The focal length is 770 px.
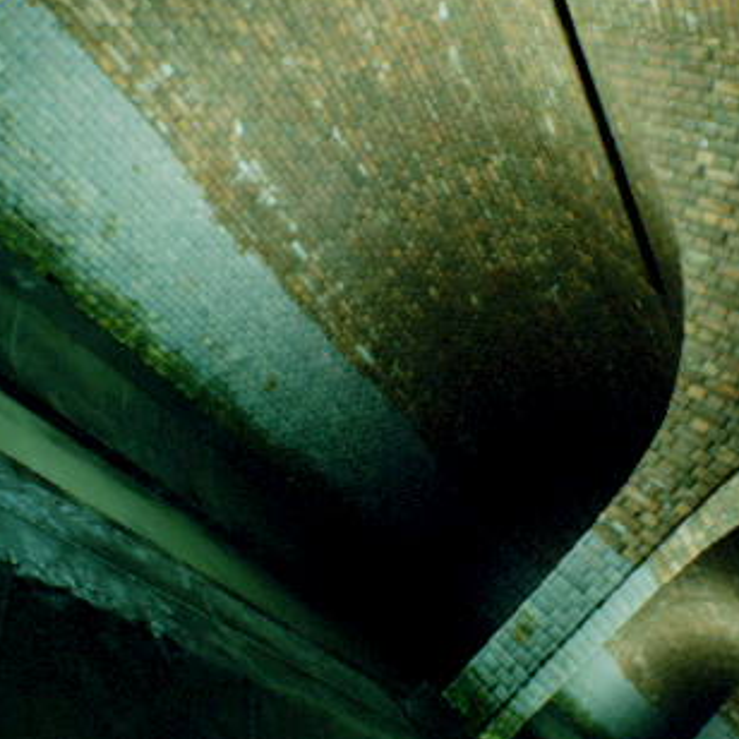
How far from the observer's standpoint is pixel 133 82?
7063 millimetres

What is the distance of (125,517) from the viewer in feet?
18.7

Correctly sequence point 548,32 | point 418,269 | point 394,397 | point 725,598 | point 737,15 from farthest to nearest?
point 725,598 → point 394,397 → point 418,269 → point 548,32 → point 737,15

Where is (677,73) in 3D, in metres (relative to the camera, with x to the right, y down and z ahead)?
(2.04, -1.92, 5.29)

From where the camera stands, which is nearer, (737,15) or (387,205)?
(737,15)

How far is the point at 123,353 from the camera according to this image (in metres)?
7.85

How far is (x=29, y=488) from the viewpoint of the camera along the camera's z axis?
315cm

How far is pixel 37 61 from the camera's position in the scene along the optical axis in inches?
262

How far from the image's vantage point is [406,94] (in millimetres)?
7615

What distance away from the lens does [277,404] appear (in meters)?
9.17

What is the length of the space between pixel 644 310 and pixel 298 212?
3.76 meters

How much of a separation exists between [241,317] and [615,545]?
4.85 m

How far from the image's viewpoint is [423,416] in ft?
34.3

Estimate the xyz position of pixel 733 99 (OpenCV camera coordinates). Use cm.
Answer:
(230, -166, 501)

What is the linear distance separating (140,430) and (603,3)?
17.6 ft

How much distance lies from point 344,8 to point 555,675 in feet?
18.9

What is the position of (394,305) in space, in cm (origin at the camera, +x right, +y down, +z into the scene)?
(31, -70, 936)

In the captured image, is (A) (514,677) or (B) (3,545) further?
(A) (514,677)

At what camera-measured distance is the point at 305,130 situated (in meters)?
7.85

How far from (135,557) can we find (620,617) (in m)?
3.47

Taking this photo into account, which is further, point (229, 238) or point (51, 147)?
point (229, 238)

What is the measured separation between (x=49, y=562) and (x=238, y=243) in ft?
19.0

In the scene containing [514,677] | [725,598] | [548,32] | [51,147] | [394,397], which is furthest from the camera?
[725,598]
